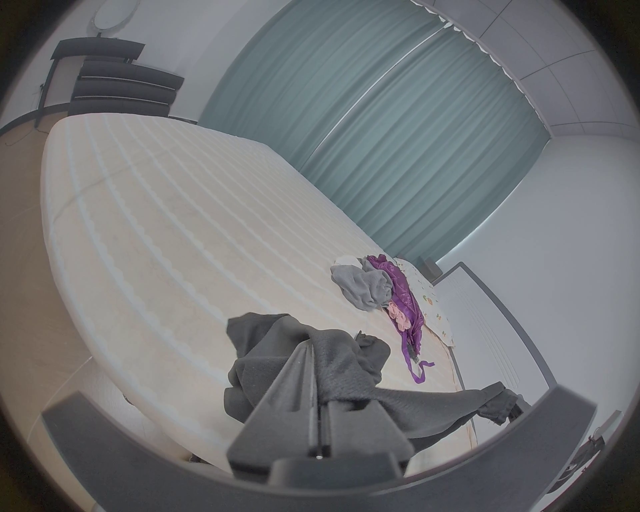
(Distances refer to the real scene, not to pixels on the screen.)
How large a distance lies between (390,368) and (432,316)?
2.036 feet

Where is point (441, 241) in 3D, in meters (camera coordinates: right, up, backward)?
(1.273, 0.153, -1.564)

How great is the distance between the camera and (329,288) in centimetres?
49.4

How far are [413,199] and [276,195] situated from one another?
1356 mm

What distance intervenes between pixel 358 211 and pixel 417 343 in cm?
133.0

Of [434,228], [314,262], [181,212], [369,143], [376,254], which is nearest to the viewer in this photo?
[181,212]

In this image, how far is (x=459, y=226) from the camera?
1455 millimetres

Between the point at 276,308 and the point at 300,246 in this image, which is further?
the point at 300,246

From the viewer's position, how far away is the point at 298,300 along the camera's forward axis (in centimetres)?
38.3

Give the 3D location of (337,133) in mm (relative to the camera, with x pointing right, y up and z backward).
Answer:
(169, 1138, -1401)

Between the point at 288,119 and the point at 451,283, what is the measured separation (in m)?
2.139

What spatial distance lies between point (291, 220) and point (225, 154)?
17.68 inches

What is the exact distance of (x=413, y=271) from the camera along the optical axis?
120.7cm

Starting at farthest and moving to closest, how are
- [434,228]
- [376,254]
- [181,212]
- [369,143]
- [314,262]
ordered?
[434,228] → [369,143] → [376,254] → [314,262] → [181,212]

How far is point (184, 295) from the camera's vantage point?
22.0 centimetres

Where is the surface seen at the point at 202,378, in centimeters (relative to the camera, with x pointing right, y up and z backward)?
(-15.0, -15.7, -16.5)

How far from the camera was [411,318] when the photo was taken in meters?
0.604

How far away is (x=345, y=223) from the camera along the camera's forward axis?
3.863 feet

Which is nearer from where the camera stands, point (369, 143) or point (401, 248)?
point (369, 143)

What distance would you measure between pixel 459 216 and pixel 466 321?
1076 millimetres

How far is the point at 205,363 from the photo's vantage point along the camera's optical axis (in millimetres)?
181

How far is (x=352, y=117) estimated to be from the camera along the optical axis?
1.308 m

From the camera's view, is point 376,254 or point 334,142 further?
point 334,142
